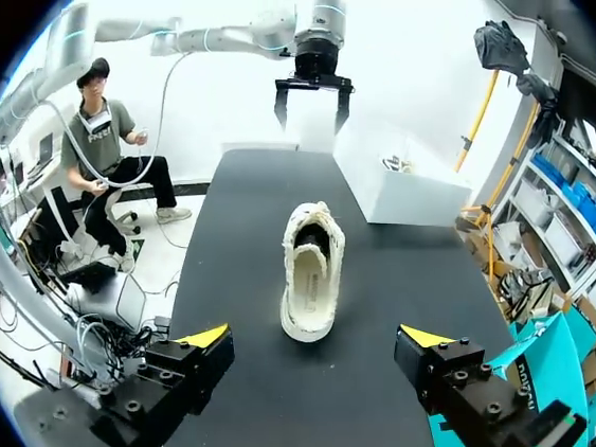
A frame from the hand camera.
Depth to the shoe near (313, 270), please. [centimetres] about 31.9 cm
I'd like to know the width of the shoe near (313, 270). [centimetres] about 7.5 cm
